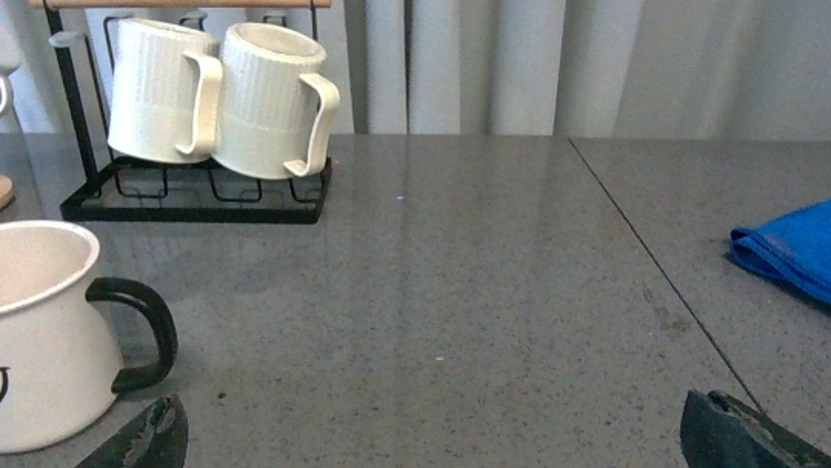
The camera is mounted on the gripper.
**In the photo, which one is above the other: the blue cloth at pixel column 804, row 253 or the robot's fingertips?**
the blue cloth at pixel column 804, row 253

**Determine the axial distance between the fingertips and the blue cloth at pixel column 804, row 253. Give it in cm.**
28.2 centimetres

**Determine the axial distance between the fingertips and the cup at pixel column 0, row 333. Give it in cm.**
12.5 centimetres

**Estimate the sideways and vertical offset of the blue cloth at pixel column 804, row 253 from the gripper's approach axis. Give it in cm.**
right: 28.4 centimetres and down: 12.3 centimetres

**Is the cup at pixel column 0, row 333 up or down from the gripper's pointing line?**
down

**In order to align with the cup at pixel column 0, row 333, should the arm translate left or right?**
left

